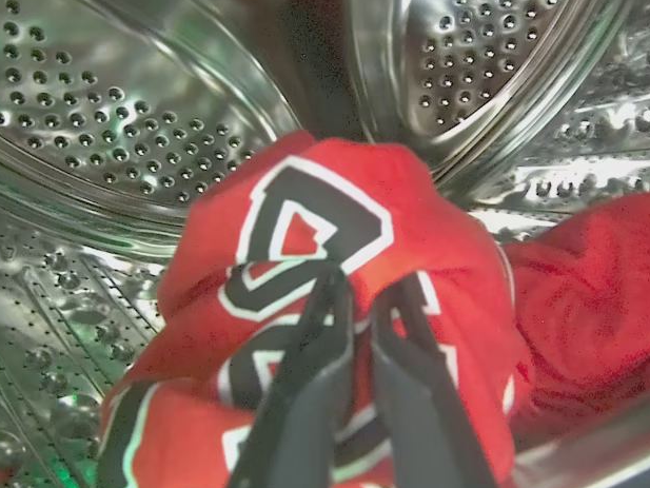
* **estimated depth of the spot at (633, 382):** 211 mm
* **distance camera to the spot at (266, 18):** 354 mm
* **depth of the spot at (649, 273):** 212 mm
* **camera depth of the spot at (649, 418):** 187 mm
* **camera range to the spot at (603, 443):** 192 mm
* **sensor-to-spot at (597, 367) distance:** 217 mm
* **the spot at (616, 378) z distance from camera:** 214 mm
